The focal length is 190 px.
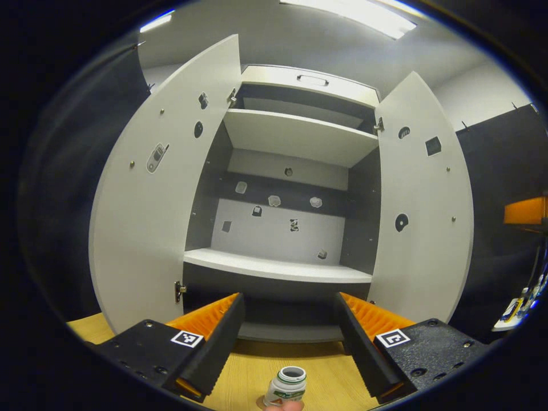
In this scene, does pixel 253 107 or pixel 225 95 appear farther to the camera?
pixel 253 107

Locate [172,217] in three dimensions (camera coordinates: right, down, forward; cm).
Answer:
(-19.7, 2.6, 31.5)

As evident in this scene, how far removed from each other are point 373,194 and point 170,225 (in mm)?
512

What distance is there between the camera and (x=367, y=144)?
46.8 cm

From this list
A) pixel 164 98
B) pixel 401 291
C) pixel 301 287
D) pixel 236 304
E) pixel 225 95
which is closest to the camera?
pixel 236 304

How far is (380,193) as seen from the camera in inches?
16.62

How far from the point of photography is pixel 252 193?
0.667m

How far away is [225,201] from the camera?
0.660 meters

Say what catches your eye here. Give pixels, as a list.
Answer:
- wooden counter [326, 371]

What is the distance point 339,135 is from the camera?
1.512ft

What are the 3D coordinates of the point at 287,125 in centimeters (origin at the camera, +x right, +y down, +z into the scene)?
(3.3, -25.5, 46.6)

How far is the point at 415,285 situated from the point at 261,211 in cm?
55.0

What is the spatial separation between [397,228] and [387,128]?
0.309m

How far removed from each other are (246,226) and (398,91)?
0.707 metres

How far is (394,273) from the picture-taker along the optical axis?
0.293 m

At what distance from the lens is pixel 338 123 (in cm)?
60.5

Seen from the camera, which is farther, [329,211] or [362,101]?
[329,211]

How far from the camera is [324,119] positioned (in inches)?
23.64
